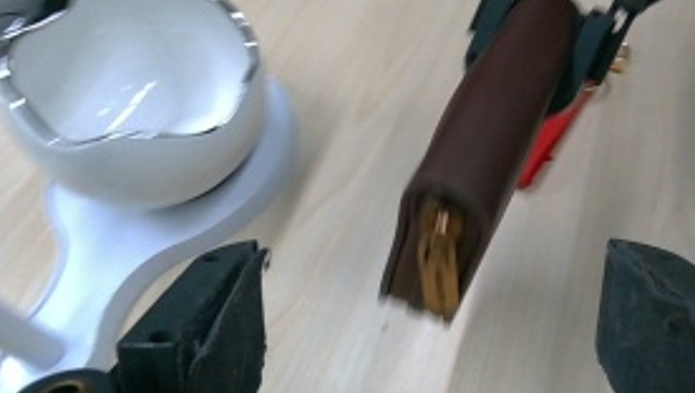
camera range to the white bowl at pixel [132, 86]: 13.9 inches
the surface at [225, 364] camera range: 3.1 inches
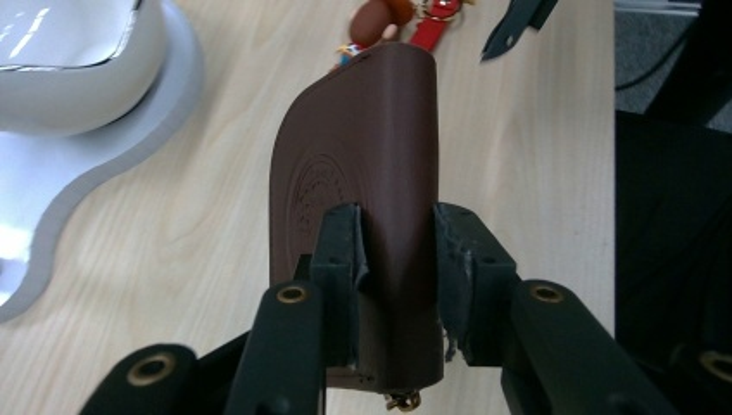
camera range to the brown leather case at pixel [363, 182]: 4.1 inches
the surface at [47, 350] camera range: 8.4 inches
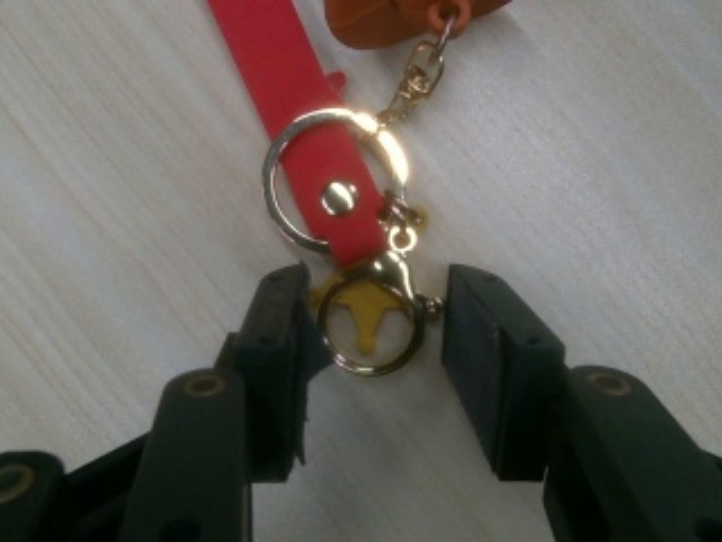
camera range to the surface at [456, 470]: 4.5 inches
the gold clasp at pixel [373, 315] camera range: 4.3 inches
